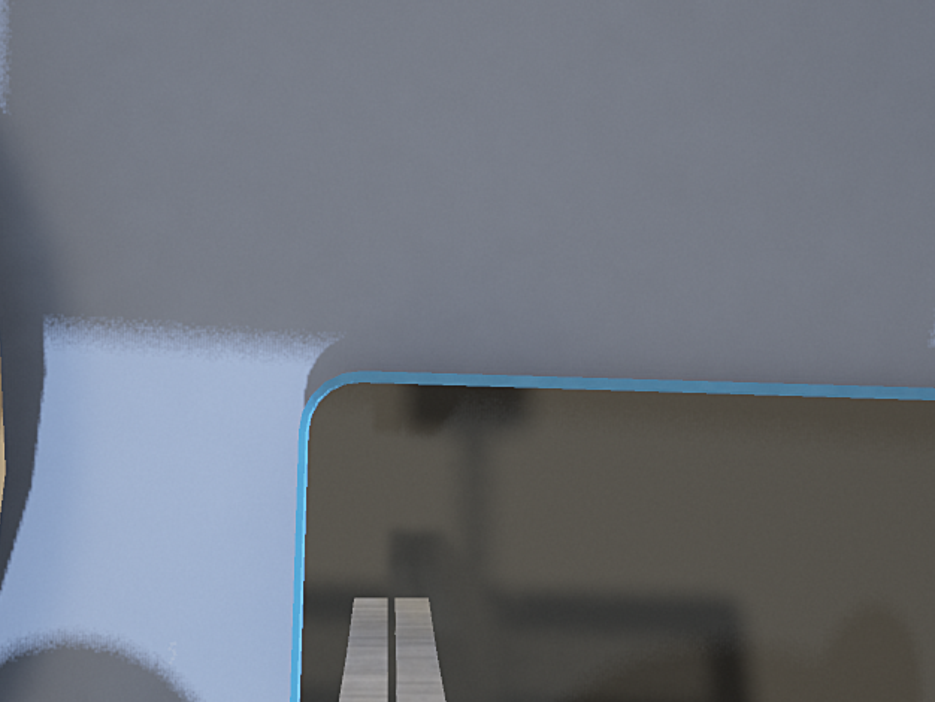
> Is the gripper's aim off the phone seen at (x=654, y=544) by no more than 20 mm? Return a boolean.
false
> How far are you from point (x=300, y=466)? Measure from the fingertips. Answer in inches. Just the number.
1.5
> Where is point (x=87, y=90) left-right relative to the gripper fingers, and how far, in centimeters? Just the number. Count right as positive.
-5.8
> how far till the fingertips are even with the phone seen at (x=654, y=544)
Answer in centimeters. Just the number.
2.4
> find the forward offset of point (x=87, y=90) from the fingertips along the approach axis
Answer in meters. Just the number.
0.080
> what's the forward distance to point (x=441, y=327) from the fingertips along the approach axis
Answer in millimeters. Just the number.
52
